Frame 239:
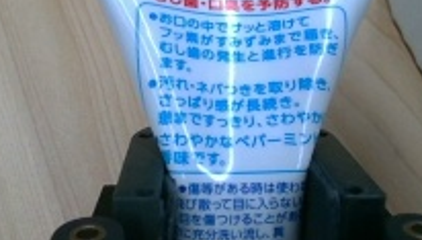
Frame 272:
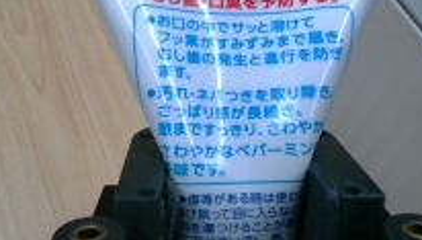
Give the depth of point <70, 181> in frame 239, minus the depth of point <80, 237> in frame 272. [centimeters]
9.6 centimetres

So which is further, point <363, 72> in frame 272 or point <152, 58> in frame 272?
point <363, 72> in frame 272

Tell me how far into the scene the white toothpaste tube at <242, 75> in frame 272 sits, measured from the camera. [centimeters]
8.0 centimetres

